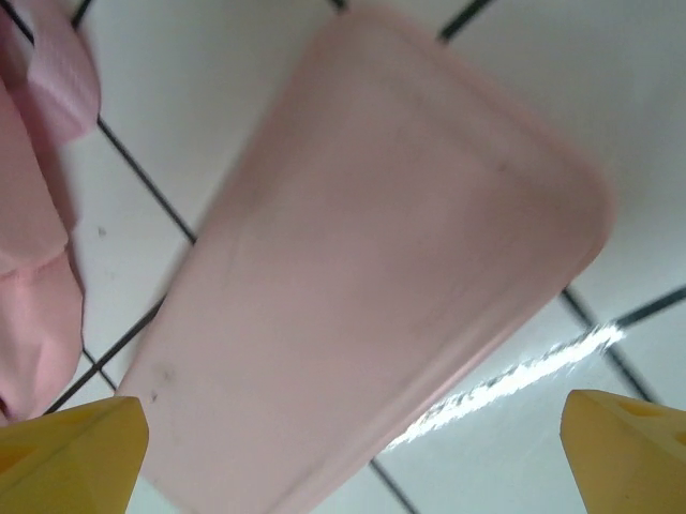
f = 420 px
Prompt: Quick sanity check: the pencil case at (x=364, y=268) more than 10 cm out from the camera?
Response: Yep.

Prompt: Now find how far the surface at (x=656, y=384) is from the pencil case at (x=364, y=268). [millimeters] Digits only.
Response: 98

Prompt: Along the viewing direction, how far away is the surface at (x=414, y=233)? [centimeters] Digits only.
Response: 14.0

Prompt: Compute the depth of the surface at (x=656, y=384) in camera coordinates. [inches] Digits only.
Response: 5.1

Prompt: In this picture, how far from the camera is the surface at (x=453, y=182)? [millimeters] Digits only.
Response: 132

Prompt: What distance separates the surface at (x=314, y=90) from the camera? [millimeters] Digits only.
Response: 138

